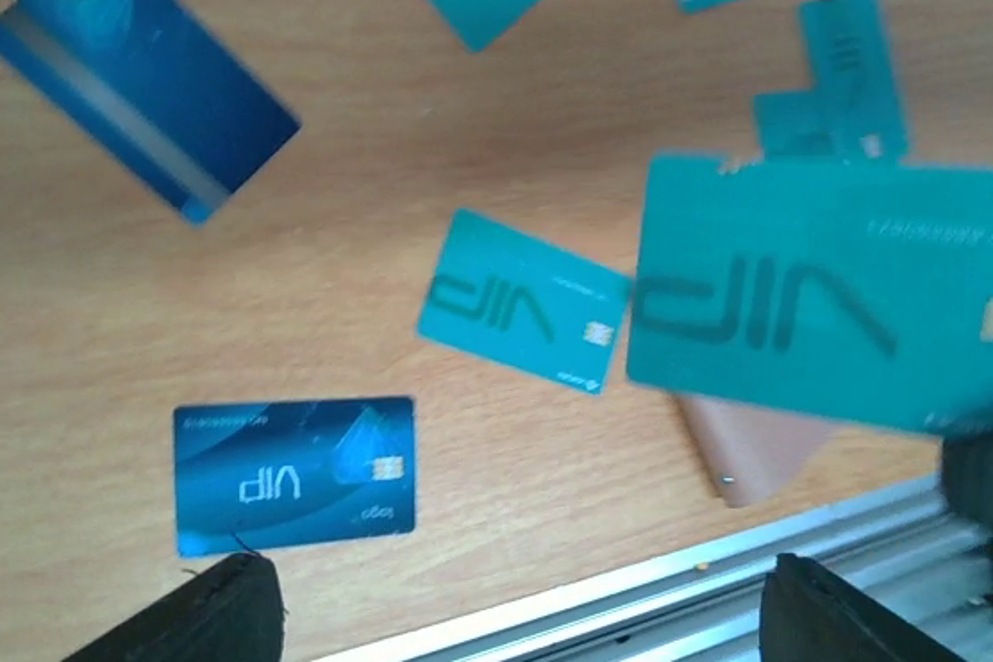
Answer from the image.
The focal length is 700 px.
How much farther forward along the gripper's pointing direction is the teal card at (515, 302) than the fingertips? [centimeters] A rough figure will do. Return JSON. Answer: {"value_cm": 19}
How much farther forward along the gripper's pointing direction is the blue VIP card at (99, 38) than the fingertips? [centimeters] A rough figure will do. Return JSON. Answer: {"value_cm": 18}
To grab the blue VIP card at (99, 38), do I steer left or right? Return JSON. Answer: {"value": "left"}
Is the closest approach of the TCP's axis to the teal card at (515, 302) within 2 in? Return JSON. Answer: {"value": true}
